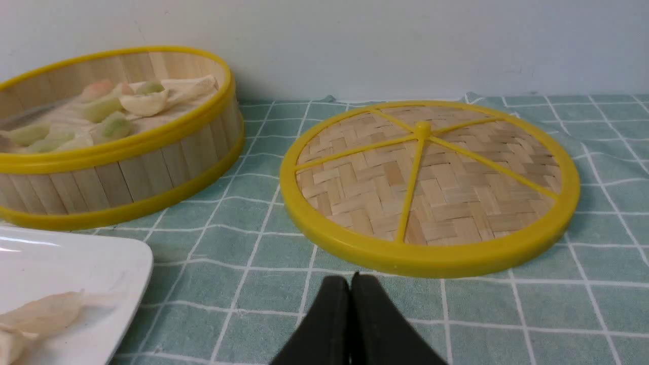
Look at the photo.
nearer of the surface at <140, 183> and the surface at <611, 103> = surface at <140, 183>
